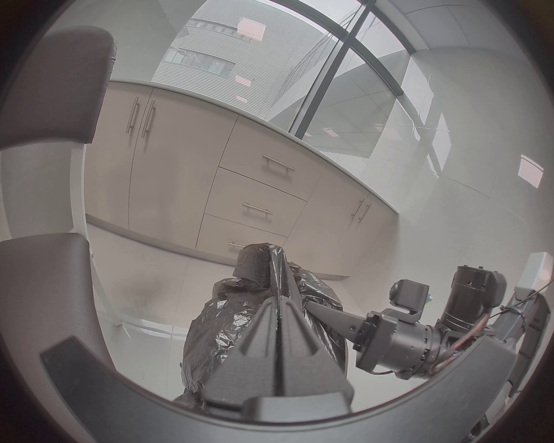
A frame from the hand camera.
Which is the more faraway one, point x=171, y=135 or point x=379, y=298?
point x=379, y=298

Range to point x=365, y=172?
136.3 centimeters

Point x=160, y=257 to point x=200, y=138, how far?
64.3 centimeters

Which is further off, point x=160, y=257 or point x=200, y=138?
point x=160, y=257

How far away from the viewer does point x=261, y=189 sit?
65.8 centimeters

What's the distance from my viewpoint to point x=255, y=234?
76.2 centimeters

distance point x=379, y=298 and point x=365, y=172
119.3 centimeters

